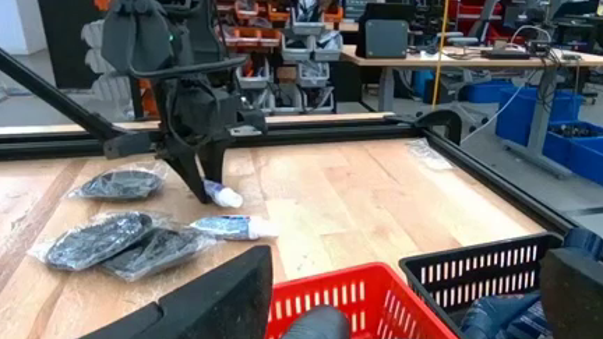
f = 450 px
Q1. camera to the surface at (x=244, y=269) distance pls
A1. roughly 90 mm

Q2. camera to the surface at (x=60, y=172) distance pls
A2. roughly 645 mm

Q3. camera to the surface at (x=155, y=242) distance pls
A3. roughly 432 mm

